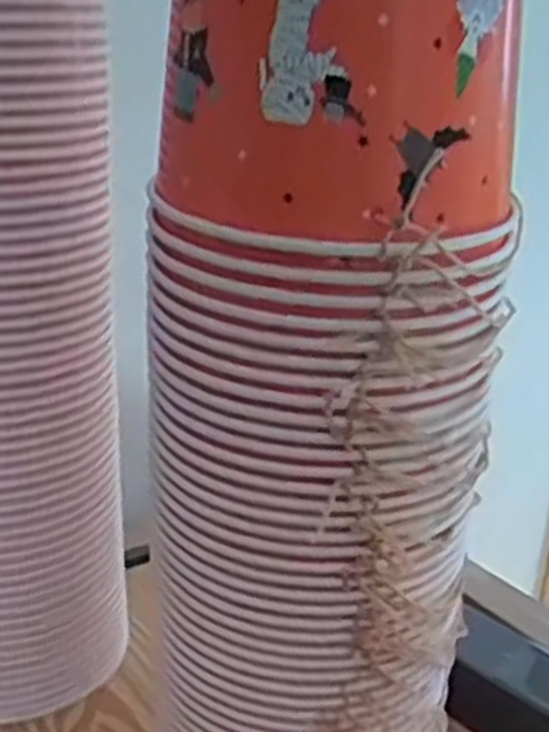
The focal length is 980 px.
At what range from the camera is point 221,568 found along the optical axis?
0.485 m

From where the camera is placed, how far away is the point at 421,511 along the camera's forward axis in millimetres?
427

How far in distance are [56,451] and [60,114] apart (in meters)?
0.182

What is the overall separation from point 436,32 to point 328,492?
7.12 inches

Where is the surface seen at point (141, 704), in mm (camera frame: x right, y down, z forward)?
(-88, 222, 627)

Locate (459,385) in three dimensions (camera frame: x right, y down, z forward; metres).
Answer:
(0.077, 0.009, 0.413)

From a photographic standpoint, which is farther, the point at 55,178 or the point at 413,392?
the point at 55,178

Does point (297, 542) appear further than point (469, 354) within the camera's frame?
Yes

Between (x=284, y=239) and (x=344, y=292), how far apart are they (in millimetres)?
30

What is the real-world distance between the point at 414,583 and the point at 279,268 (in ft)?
0.516

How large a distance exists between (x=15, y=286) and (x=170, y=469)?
0.135 metres

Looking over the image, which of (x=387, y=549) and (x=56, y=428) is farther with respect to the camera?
(x=56, y=428)

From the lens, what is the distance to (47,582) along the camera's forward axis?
586mm

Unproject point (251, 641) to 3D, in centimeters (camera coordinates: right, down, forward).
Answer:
(-1.1, 13.8, 48.3)

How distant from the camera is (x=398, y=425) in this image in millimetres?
399

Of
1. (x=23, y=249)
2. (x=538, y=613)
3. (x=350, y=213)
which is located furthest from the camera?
(x=538, y=613)

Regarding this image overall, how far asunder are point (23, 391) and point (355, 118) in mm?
263

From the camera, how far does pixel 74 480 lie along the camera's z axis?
57.4cm

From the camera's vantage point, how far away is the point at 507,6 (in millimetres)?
382

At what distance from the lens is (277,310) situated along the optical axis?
388 millimetres

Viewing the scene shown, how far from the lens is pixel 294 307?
1.265ft

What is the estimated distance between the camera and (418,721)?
486 millimetres

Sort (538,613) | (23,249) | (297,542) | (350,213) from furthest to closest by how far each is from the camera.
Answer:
(538,613), (23,249), (297,542), (350,213)
